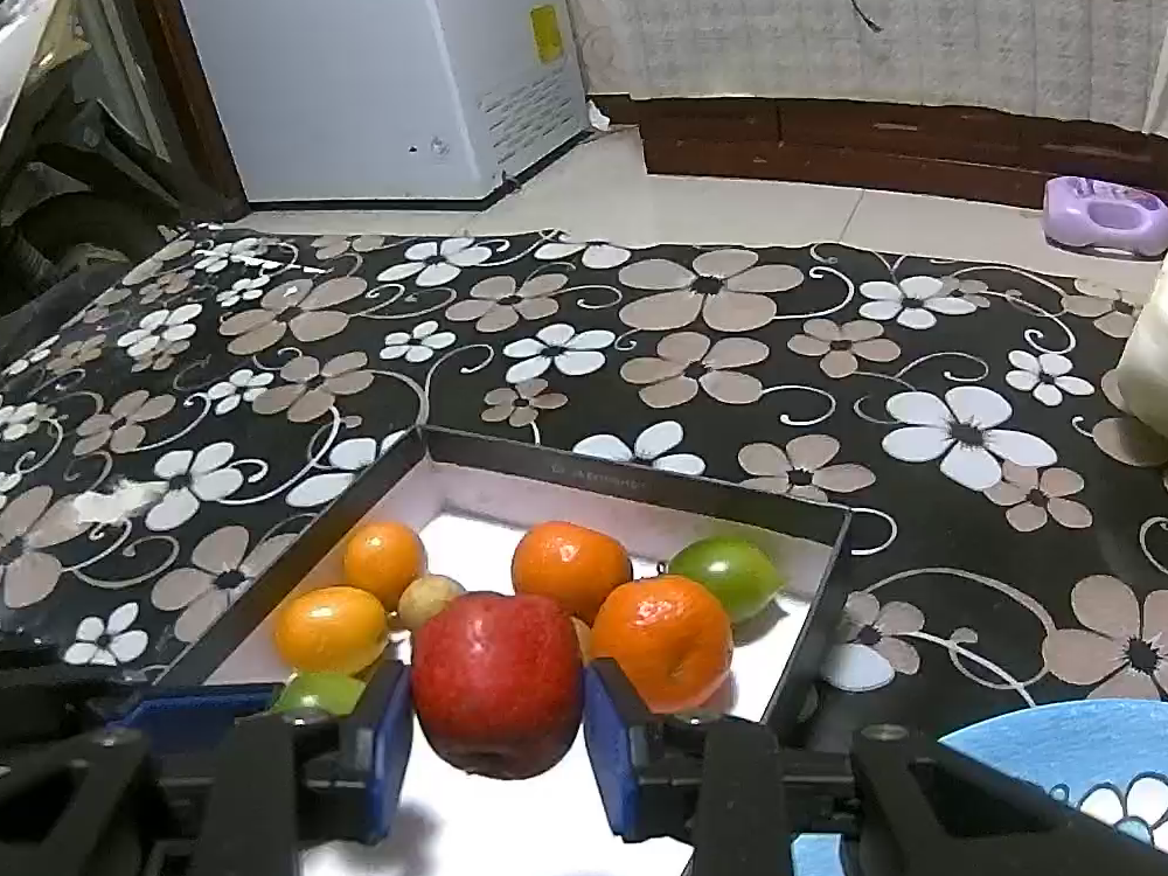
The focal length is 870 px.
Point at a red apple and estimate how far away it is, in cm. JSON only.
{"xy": [496, 683], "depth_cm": 13.5}
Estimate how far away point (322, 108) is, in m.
1.941
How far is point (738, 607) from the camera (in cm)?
26.4
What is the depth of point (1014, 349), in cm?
36.1
